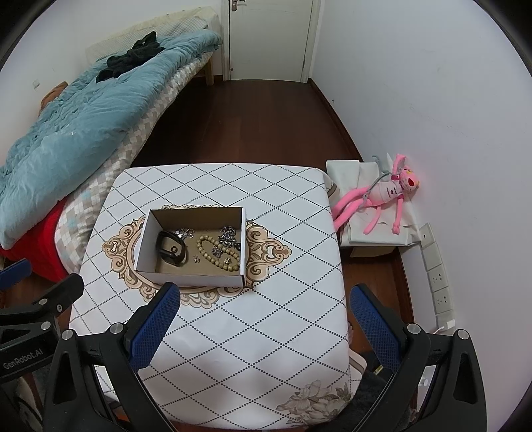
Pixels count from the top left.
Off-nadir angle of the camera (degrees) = 33
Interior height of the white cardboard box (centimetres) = 7
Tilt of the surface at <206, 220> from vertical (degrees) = 4
